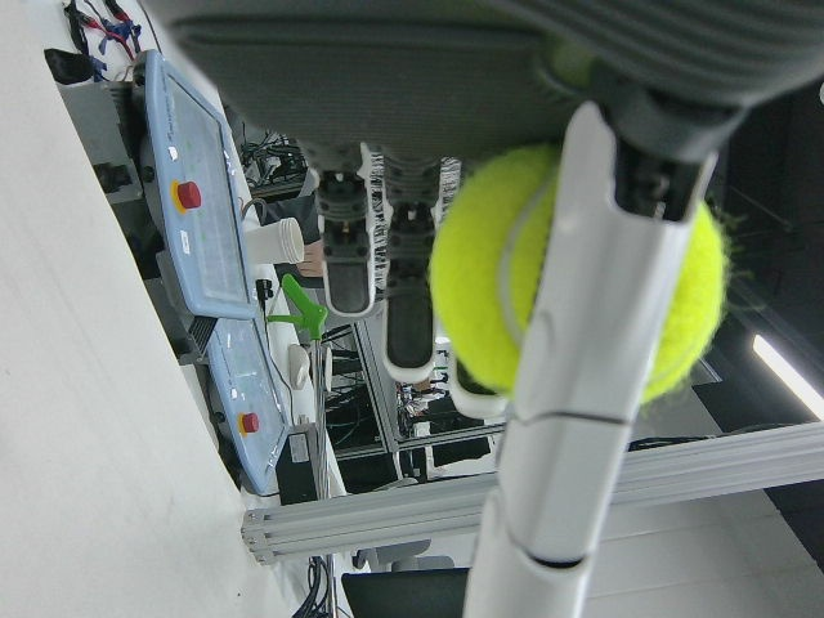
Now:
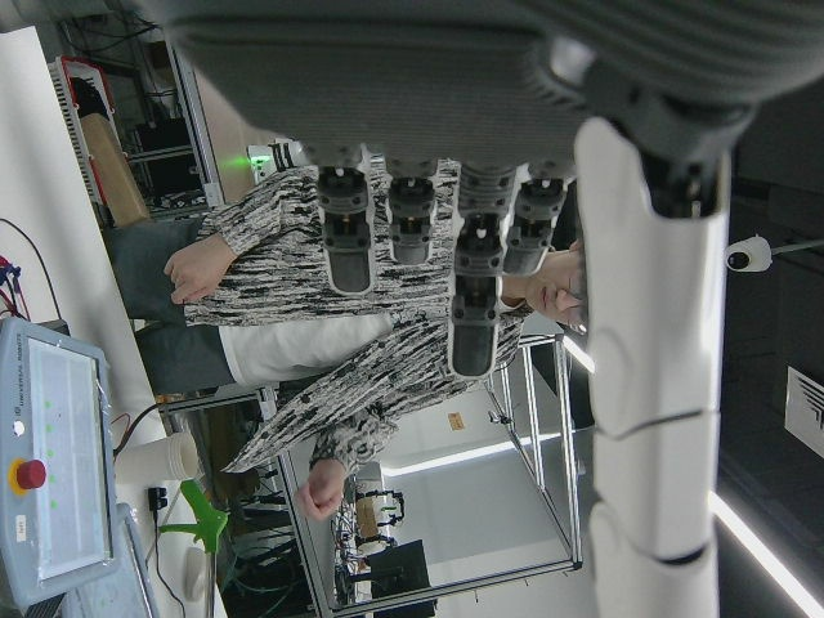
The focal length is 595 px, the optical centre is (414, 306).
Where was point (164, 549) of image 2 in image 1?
[271, 336]
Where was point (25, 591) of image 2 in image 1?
[193, 298]
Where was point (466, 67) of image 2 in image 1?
on the gripper
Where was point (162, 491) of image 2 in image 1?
[269, 283]
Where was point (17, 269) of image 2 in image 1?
[137, 27]
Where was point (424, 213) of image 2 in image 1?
moved
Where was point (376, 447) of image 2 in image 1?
hidden
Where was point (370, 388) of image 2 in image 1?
hidden
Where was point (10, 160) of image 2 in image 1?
out of view
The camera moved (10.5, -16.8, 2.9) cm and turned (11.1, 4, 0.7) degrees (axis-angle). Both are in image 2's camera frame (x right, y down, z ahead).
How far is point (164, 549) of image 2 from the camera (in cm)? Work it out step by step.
Match in image 1: (271, 336)
Lens distortion: small
Without the rotation = (271, 336) rotated by (-11.1, -4, -0.7) degrees = (222, 458)
Shift in y = 458 - 549 = -91 px
Pixels from centre = 458 - 306 = 152 px
Depth = (focal length * move down - pixels from centre * move ahead) / shift = (595 * (-16.8) - 152 * 2.9) / (-91) = (-9996 - 440.8) / (-91) = -10436.8 / (-91) = 114.7 cm
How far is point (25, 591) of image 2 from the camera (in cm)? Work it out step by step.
Match in image 1: (193, 298)
Lens distortion: small
Without the rotation = (193, 298) rotated by (-11.1, -4, -0.7) degrees = (141, 419)
Shift in y = 419 - 591 = -172 px
Pixels from centre = 419 - 306 = 113 px
Depth = (focal length * move down - pixels from centre * move ahead) / shift = (595 * (-16.8) - 113 * 2.9) / (-172) = (-9996 - 327.7) / (-172) = -10323.7 / (-172) = 60.0 cm
